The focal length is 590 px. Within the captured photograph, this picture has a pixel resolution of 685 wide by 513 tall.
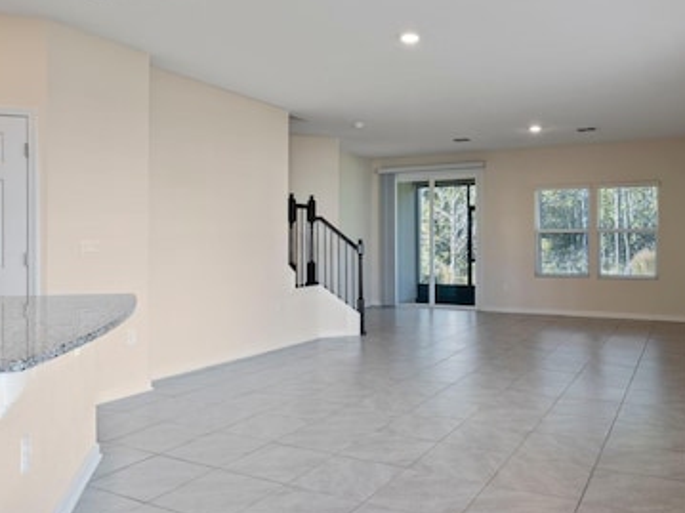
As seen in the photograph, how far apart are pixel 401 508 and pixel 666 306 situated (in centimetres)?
720

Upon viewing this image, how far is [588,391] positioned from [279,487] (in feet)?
8.98

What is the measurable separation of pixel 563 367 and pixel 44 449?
442cm

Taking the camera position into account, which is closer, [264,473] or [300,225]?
[264,473]

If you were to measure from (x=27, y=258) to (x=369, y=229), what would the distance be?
22.7ft

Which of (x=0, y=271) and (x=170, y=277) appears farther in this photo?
(x=170, y=277)

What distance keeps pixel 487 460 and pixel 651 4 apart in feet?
9.89

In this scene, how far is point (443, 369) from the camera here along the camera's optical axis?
5512 millimetres

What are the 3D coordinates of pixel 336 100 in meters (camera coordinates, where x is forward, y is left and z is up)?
(6.30, 0.04, 1.68)

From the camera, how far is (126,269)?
482 centimetres

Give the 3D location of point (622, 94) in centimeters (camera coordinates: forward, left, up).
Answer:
(577, -291, 168)

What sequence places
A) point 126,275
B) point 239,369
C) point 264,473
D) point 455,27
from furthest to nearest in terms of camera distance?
point 239,369 → point 126,275 → point 455,27 → point 264,473

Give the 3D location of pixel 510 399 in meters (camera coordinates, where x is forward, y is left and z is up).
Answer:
(4.37, -1.29, -1.09)

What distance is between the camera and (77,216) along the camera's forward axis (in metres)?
4.48

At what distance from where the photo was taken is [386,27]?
412cm

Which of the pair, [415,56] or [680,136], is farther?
[680,136]

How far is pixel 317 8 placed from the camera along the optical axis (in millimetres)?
3828

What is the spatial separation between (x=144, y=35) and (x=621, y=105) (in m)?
4.91

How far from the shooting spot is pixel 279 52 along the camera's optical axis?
15.6 ft

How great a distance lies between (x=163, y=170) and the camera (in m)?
5.35

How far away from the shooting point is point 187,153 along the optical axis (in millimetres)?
5585

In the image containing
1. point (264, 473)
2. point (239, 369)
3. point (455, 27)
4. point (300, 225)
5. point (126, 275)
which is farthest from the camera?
point (300, 225)

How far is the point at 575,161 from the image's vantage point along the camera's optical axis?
29.2 ft
